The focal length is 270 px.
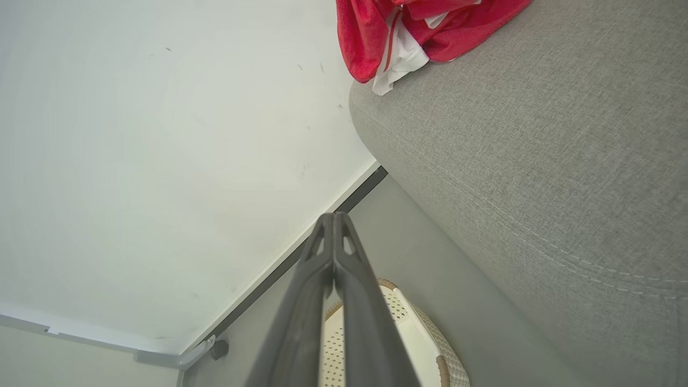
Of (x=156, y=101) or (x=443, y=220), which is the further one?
(x=156, y=101)

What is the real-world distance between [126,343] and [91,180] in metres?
0.63

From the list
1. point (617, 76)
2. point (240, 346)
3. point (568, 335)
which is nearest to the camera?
point (617, 76)

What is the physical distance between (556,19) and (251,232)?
0.77 meters

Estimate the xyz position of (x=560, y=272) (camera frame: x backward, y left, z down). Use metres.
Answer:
(-0.160, -0.138, 0.037)

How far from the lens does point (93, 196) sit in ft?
1.97

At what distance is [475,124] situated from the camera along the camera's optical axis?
217 millimetres

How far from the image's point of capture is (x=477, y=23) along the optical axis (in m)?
0.23

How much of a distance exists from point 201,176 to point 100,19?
0.34m

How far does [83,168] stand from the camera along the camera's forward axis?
56.0 cm

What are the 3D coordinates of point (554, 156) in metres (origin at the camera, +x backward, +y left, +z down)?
(-0.162, -0.135, -0.038)

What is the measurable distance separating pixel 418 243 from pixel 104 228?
2.649ft

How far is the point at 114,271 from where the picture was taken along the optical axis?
734mm

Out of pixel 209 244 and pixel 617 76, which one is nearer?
pixel 617 76

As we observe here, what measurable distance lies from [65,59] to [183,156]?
0.26 meters

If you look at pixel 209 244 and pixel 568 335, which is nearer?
pixel 568 335

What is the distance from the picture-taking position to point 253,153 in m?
0.65

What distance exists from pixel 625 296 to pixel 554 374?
0.32 m

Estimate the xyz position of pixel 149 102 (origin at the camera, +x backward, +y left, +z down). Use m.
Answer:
(-0.525, 0.410, -0.236)

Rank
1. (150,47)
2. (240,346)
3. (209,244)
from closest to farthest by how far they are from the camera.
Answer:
(150,47), (209,244), (240,346)

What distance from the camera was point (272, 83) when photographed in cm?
56.3

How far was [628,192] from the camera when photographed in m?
0.13

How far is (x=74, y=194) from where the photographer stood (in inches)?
23.09
